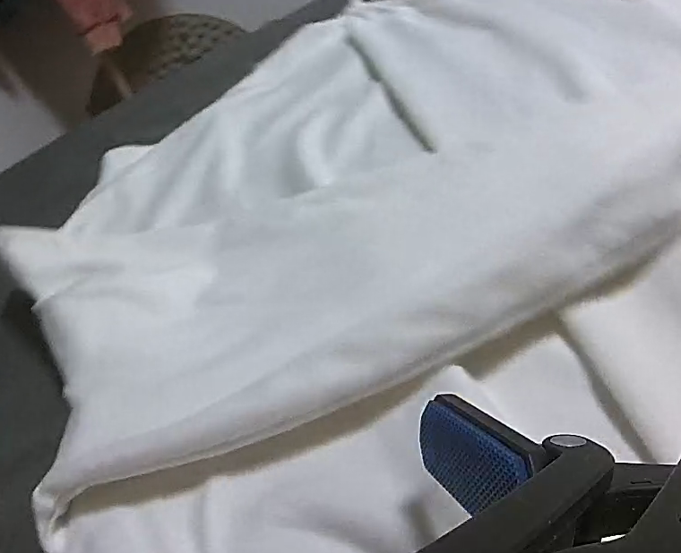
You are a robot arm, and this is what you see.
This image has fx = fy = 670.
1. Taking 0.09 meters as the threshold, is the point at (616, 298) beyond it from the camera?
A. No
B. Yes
B. Yes
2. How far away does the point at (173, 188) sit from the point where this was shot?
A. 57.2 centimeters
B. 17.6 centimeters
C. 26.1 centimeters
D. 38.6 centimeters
D. 38.6 centimeters
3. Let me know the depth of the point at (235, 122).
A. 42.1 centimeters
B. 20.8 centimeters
A. 42.1 centimeters
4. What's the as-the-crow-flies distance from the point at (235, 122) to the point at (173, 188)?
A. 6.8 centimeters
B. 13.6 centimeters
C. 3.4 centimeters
A. 6.8 centimeters
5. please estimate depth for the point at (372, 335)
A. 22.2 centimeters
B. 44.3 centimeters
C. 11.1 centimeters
A. 22.2 centimeters
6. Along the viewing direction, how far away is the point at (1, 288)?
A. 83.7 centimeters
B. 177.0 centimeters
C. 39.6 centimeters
C. 39.6 centimeters
